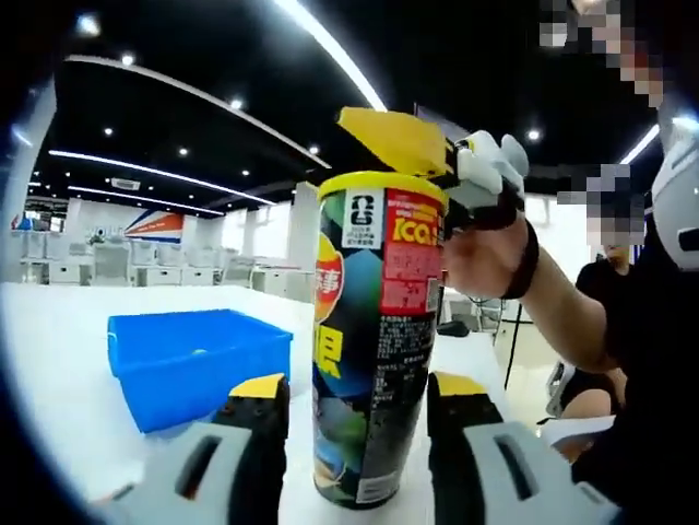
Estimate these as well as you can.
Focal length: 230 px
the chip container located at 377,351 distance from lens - 0.077 m
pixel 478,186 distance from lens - 0.110 m
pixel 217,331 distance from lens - 0.322 m
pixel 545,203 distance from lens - 3.487 m
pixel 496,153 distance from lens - 0.147 m
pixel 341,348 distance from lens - 0.079 m
